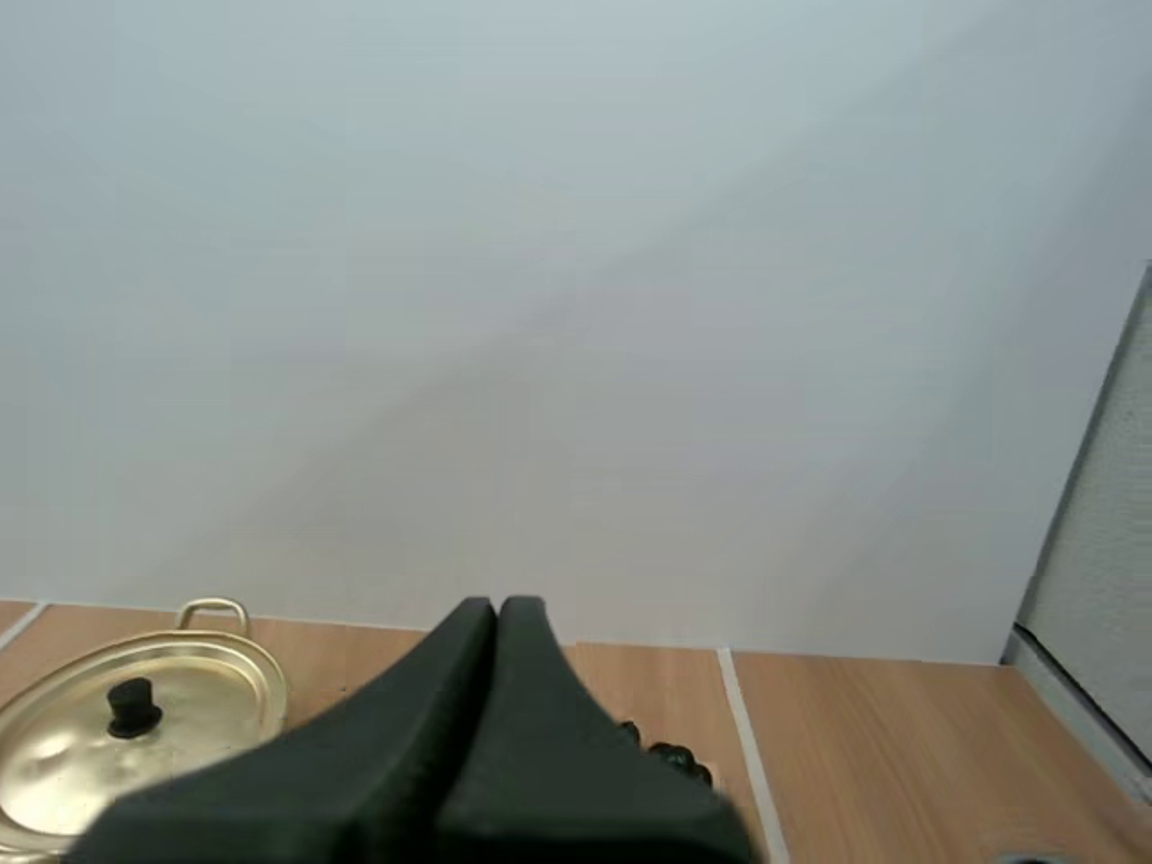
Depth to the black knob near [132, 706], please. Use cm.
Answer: 40.2 cm.
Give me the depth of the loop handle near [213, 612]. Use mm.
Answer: 624 mm.
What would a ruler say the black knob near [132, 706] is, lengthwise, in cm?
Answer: 3.4 cm.
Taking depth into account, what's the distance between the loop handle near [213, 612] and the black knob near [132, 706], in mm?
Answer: 232 mm.
